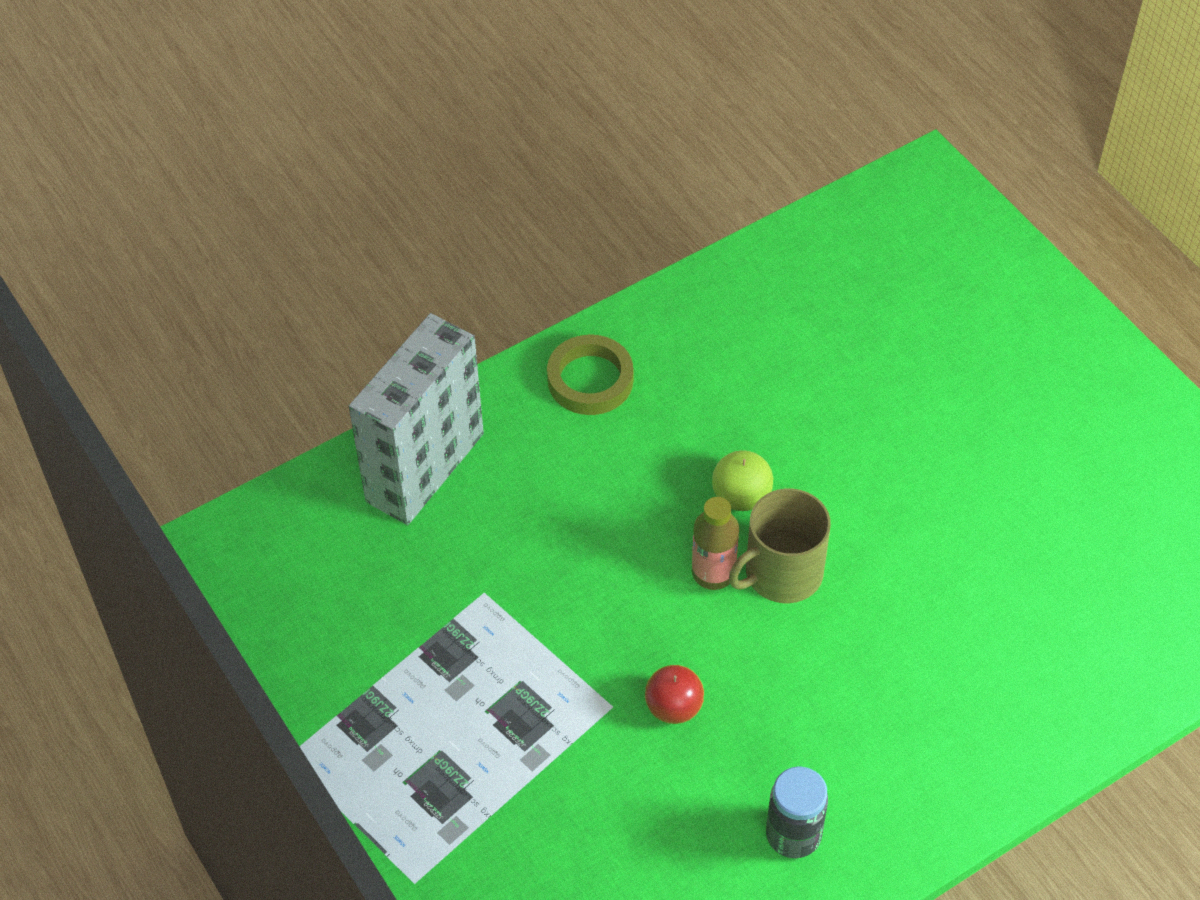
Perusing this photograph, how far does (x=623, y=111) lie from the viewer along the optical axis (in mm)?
3944

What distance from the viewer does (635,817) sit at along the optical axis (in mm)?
2315

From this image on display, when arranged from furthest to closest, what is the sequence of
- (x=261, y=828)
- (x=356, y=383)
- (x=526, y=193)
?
1. (x=526, y=193)
2. (x=356, y=383)
3. (x=261, y=828)

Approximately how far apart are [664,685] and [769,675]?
140mm

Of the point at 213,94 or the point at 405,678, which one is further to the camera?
the point at 213,94

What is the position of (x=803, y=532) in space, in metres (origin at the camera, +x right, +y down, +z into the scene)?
(0.236, 0.096, 2.493)

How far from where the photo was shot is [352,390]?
11.762ft

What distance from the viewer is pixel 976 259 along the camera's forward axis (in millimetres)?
2757

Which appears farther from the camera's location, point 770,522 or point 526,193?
point 526,193

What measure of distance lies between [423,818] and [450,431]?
18.22 inches

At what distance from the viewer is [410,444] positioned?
7.975 feet

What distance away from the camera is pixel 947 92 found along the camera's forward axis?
3.96 metres

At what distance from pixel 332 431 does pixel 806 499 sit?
4.241 ft

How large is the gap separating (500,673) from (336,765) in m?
0.21

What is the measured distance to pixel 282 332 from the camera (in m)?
3.66

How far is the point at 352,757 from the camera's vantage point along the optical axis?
2359 millimetres

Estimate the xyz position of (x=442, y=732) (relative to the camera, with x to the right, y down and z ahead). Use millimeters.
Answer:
(-174, 312, 2376)
